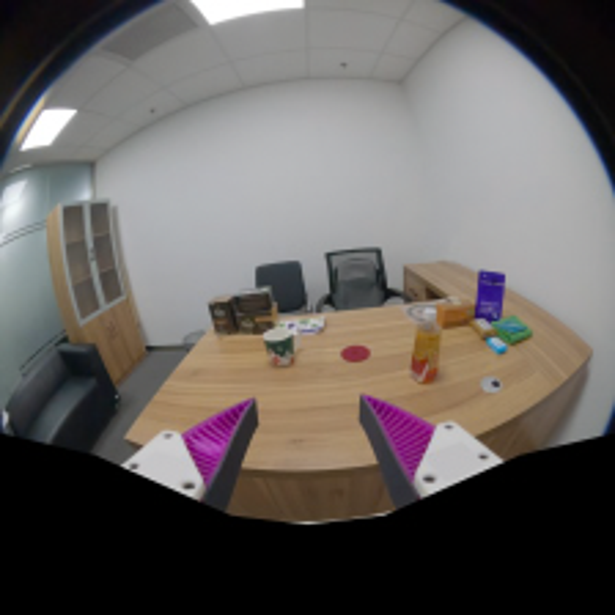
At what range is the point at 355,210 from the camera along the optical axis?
6.137 ft

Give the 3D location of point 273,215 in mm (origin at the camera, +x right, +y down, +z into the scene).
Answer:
(-300, -757, 1894)

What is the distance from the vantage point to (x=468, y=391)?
45.9cm

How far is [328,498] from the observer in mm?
845

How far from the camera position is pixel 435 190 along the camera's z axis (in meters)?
1.673

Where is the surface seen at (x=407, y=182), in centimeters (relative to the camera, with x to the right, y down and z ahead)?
(86.2, -107.9, 176.6)

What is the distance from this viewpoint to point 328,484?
2.567 feet

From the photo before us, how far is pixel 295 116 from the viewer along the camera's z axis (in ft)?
5.150

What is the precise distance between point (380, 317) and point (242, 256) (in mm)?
1458

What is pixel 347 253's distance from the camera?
5.590 feet

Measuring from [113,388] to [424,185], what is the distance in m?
3.349

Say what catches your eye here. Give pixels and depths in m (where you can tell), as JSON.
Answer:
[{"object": "wooden cabinet", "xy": [100, 284]}, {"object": "cup-like container", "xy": [281, 347], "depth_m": 0.667}, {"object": "purple box", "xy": [490, 295], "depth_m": 0.708}, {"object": "long wooden table", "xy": [325, 399], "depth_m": 0.539}, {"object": "brown box", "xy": [242, 311], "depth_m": 0.891}]

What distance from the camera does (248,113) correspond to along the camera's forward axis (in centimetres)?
154.4

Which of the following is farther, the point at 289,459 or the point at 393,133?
the point at 393,133

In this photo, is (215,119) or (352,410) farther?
(215,119)

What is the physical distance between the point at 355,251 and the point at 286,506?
1690 mm

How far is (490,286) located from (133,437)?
4.017 ft

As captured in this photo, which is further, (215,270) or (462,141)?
(215,270)
